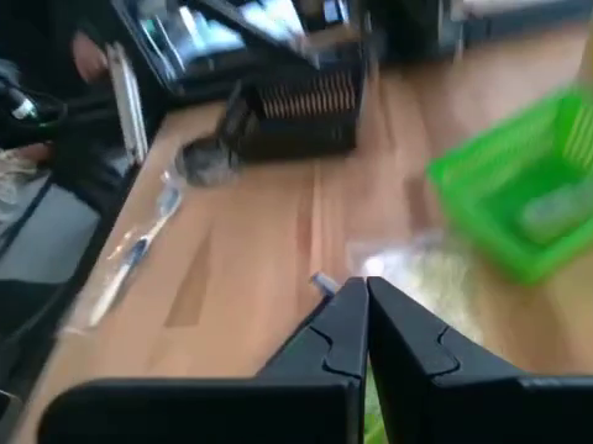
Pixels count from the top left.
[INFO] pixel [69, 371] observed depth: 13.2in
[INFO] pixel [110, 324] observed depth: 14.1in
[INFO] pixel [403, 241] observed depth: 12.8in
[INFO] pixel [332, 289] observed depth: 12.2in
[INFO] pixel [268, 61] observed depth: 22.5in
